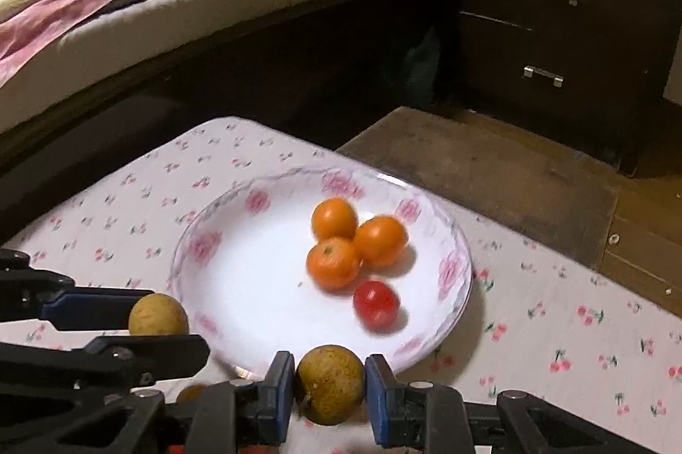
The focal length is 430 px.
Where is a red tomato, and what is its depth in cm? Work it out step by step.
Location: (376, 304)
Edge pixels: (353, 307), (399, 307)
Apparent span = 399 - 353 = 46 px
Physical span: about 2.6 cm
Depth = focal length * physical span / apparent span = 430 * 2.6 / 46 = 24.3 cm
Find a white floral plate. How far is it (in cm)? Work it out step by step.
Location: (242, 278)
Edge pixels: (170, 273), (471, 258)
Apparent span = sqrt((471 - 170)^2 + (273 - 258)^2) = 301 px
Physical span: about 18.3 cm
Depth = focal length * physical span / apparent span = 430 * 18.3 / 301 = 26.1 cm
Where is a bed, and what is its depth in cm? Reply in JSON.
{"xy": [33, 6], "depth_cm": 30.4}
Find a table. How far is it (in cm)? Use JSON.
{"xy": [613, 342], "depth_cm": 23.4}
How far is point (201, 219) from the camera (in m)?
0.29
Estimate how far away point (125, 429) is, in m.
0.07
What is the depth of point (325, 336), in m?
0.25
